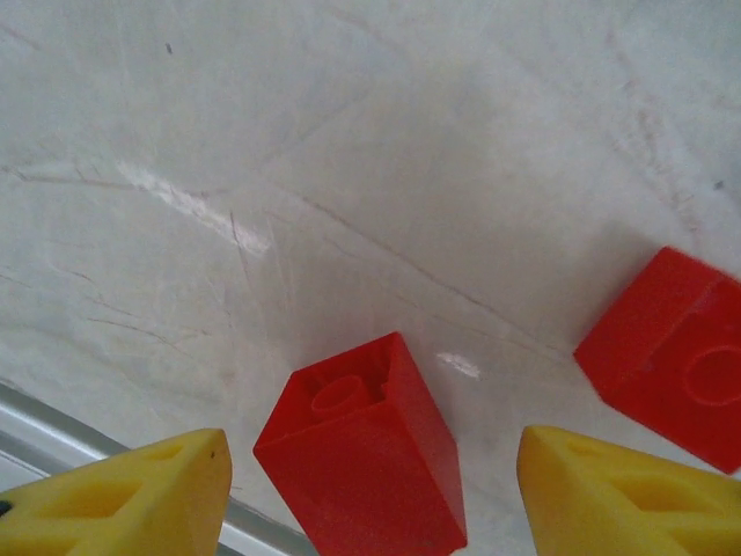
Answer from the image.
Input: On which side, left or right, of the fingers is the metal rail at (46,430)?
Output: left
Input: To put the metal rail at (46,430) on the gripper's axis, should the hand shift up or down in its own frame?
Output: down
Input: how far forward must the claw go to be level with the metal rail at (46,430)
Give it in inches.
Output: 1.3in
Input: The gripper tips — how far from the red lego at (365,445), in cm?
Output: 0.4cm
